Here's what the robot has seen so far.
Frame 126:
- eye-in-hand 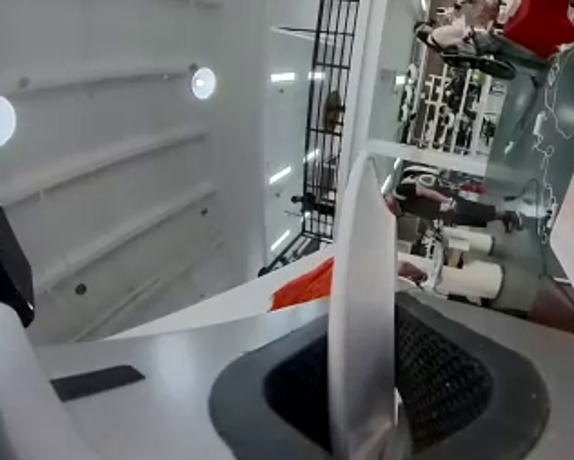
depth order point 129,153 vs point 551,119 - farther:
Point 129,153.
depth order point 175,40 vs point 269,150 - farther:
Point 269,150.
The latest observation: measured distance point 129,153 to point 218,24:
10.1ft.
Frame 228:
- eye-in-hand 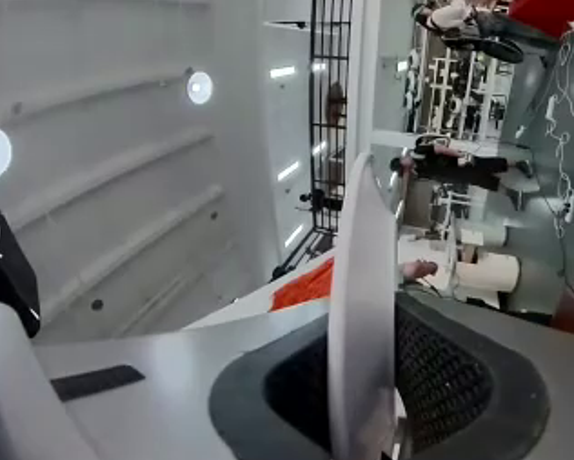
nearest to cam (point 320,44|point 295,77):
Point 320,44.
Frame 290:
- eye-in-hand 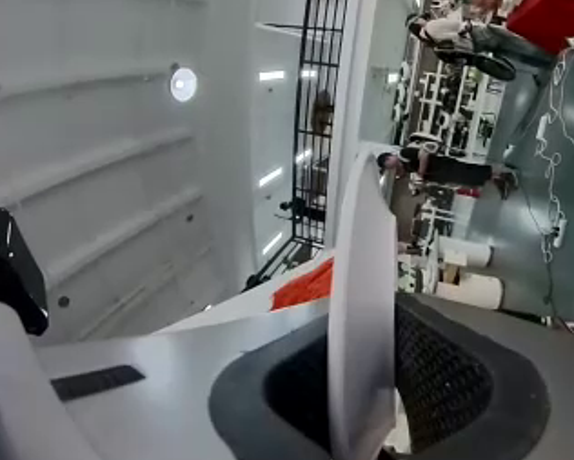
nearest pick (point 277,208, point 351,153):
Point 351,153.
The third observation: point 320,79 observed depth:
14.7ft.
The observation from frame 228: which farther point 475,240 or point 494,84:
Point 494,84.
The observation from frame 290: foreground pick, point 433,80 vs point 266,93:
Point 433,80.
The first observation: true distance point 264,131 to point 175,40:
8.3ft.
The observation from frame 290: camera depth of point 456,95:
11.0ft.
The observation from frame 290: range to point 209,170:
21.4ft.
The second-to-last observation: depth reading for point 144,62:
14.3ft.
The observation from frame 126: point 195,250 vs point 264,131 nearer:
Point 264,131.
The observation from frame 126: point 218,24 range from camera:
16.3ft.
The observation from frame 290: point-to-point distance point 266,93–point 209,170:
7.1ft.
